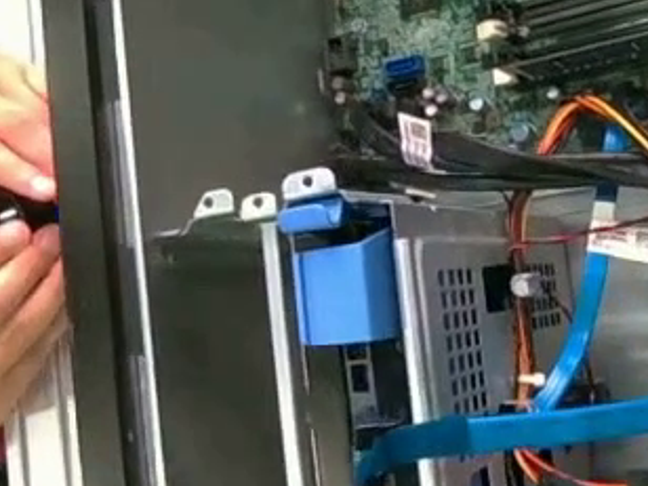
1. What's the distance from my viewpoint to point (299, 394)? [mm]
240 mm
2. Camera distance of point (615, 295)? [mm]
338 mm
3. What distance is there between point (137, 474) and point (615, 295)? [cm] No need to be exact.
20 cm
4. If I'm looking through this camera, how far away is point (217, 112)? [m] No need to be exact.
0.31 m
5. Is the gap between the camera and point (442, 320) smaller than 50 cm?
Yep
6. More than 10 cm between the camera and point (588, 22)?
Yep
